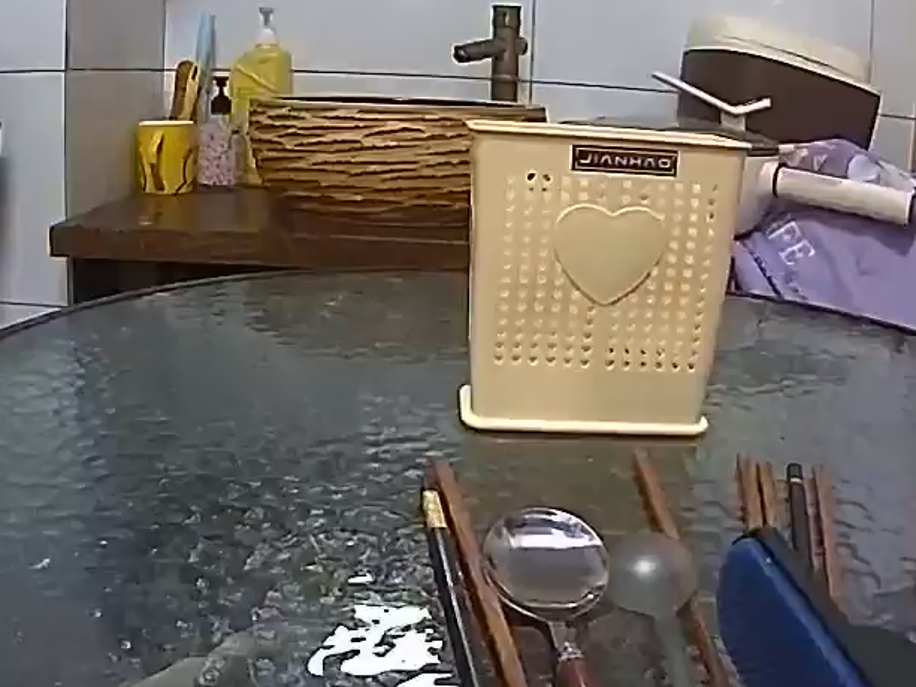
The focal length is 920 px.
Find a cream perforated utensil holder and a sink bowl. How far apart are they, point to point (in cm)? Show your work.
Cream perforated utensil holder: pixel (598, 233), depth ≈ 44.1 cm
Sink bowl: pixel (383, 159), depth ≈ 103.6 cm
Gap across the image ≈ 14.2 cm
Depth gap = 103.6 − 44.1 = 59.5 cm
Total distance = √(gap across the image² + depth gap²) = √(14.2² + 59.5²) = 61.2 cm
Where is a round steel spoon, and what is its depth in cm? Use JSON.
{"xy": [549, 563], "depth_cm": 30.3}
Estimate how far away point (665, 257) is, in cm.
44.3
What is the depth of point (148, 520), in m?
0.366
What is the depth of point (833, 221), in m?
0.961
